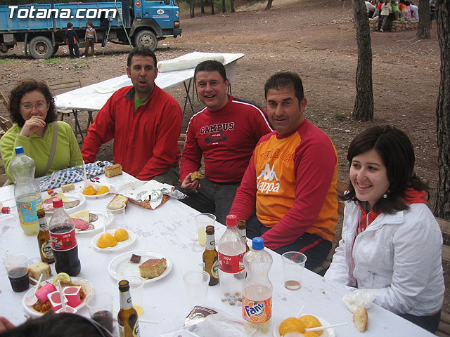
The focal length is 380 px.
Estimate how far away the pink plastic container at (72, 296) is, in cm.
167.7
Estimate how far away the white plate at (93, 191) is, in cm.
294.7
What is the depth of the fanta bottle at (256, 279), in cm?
152.1
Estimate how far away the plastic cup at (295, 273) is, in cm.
180.1
